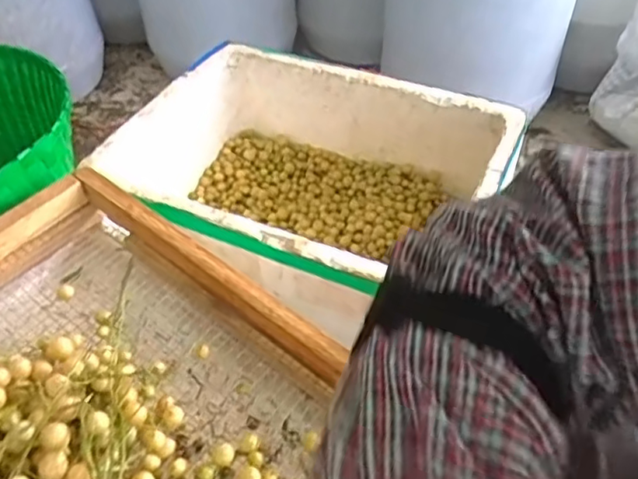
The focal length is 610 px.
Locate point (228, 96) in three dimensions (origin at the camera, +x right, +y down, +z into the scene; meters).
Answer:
(-0.150, -0.236, 1.006)

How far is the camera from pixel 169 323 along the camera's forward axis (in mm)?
603

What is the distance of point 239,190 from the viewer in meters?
1.003

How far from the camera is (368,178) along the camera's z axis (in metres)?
0.980

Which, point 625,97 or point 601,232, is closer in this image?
point 601,232

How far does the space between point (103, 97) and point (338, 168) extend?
77.5 centimetres

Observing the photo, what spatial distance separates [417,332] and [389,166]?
77.9 centimetres

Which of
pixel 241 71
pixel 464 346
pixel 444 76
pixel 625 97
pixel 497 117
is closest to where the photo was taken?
pixel 464 346

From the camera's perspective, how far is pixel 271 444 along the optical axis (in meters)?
0.517

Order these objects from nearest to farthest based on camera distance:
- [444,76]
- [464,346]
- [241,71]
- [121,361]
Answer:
[464,346] → [121,361] → [241,71] → [444,76]

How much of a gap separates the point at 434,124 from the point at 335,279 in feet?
1.154

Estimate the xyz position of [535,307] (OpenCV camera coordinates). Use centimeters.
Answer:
(7.6, 2.4, 21.5)

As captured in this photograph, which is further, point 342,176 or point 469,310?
point 342,176

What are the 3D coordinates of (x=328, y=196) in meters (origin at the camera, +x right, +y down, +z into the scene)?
(0.015, -0.069, 0.975)

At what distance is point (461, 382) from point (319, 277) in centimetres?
47.8

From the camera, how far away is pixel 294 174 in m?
1.013

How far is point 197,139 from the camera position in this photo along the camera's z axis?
3.138 feet

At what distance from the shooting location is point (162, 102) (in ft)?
2.821

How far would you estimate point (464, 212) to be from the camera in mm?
240

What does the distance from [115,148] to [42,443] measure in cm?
47.6

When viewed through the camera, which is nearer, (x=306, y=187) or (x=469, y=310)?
(x=469, y=310)

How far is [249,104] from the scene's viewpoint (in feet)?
3.307

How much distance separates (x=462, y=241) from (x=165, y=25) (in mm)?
1314
